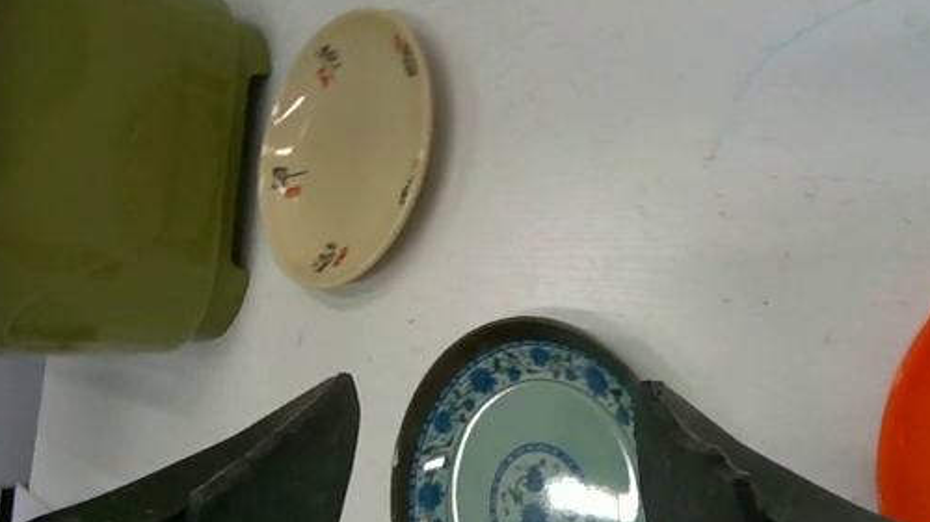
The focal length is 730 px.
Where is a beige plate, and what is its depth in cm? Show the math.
Pixel: (345, 153)
Opposite edges: (312, 284), (380, 12)
Span in the image = sqrt((380 - 312)**2 + (284 - 12)**2) = 280 px
Real span ~ 14.8 cm
Depth = focal length * real span / span in the image = 730 * 14.8 / 280 = 38.6 cm
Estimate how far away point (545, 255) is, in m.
0.310
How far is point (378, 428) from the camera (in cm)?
37.3
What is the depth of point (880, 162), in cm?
22.4
